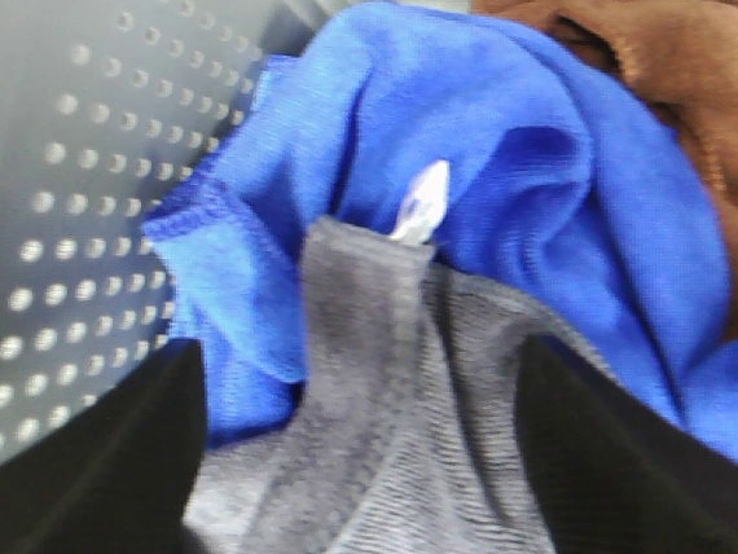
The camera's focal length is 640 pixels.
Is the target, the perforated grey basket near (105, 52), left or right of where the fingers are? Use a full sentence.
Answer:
To grasp the perforated grey basket near (105, 52), the jaws have to slide left.
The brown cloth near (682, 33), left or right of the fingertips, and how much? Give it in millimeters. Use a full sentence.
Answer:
Relative to the jaws, the side-to-side position of the brown cloth near (682, 33) is 96 mm to the right.
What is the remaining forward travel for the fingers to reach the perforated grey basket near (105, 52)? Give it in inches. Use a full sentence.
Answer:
The perforated grey basket near (105, 52) lies ahead of the gripper tips, along the gripper axis, by 1.5 in.
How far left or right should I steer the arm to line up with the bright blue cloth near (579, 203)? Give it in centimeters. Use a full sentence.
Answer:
Seen from the wrist camera, the bright blue cloth near (579, 203) is offset from the fingertips by 5.9 cm to the right.
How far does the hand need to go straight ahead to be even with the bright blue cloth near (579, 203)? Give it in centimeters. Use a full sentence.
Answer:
In the gripper's forward direction, the gap from the tips to the bright blue cloth near (579, 203) measures 5.7 cm.
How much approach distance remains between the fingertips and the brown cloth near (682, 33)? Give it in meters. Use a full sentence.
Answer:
Moving straight along its axis, the tool tip reaches the level of the brown cloth near (682, 33) after 0.093 m.
